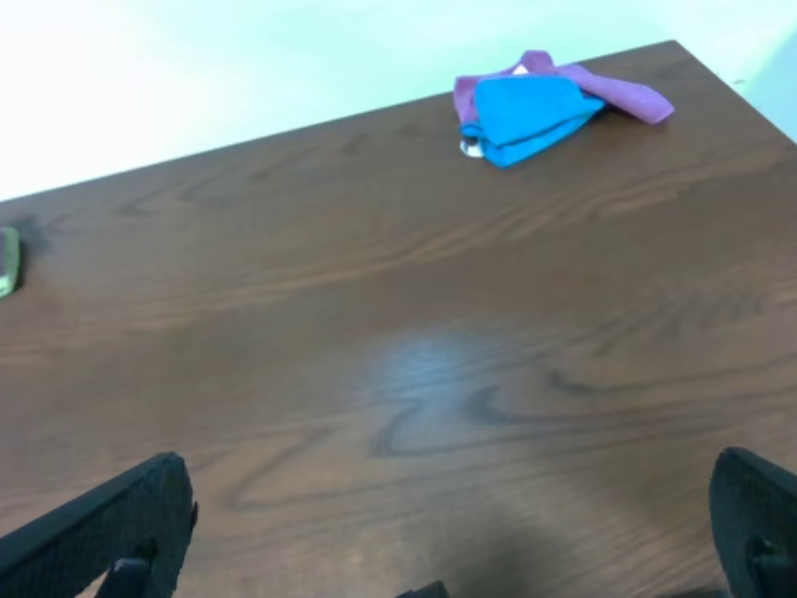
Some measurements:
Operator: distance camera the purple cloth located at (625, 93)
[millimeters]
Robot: 705mm.
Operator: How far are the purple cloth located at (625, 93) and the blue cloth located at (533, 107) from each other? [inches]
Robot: ~4.9in
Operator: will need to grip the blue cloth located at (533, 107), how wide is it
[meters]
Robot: Just about 0.142m.
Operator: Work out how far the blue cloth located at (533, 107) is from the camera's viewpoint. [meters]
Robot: 0.694m from the camera.
